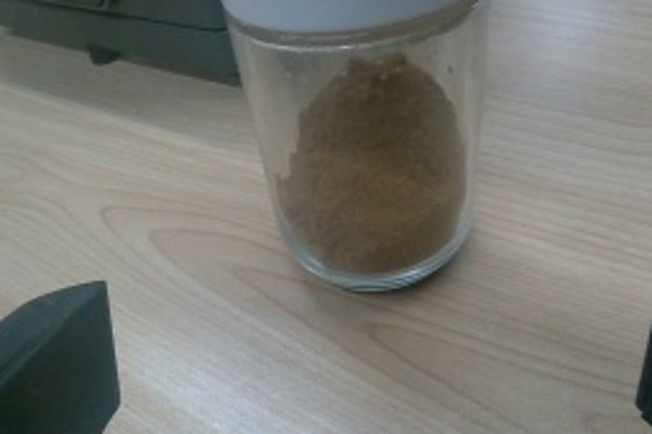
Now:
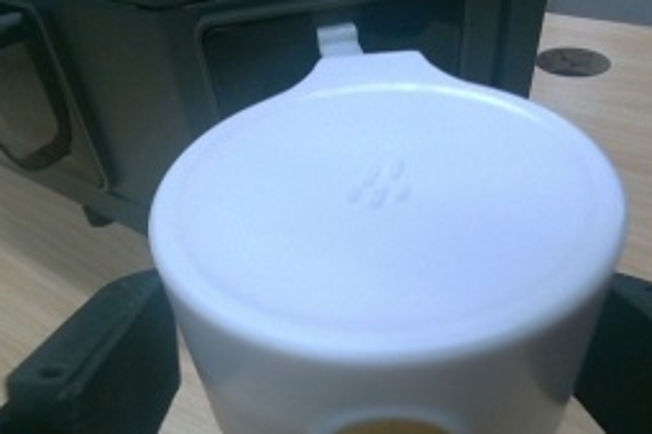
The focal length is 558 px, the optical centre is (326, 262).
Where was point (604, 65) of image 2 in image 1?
out of view
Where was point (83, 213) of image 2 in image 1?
[88, 57]
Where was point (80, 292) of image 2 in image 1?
[89, 108]
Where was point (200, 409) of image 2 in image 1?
[207, 171]
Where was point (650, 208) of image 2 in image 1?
[623, 5]
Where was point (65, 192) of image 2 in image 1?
[68, 40]
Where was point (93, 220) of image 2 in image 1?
[98, 59]
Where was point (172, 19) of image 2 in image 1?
out of view
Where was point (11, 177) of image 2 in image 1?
[16, 41]
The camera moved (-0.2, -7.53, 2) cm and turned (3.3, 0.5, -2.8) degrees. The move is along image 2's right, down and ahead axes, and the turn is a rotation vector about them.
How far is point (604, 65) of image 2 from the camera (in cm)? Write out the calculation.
Match in image 1: out of view, so can't triangulate
Depth by eye ≈ 35.5 cm
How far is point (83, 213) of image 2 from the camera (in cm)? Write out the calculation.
Match in image 1: (88, 57)
Lens distortion: small
Without the rotation = (88, 57) rotated by (-3.3, -0.5, 2.8) degrees = (96, 81)
Disparity in y = 81 - 213 = -132 px
Pixels from centre = 81 - 262 = -181 px
Depth = (focal length × move down - pixels from centre × move ahead) / disparity = (558 × (-7.53) - (-181) × 2) / (-132) = (-4201.74 - (-362)) / (-132) = -3839.74 / (-132) = 29.1 cm
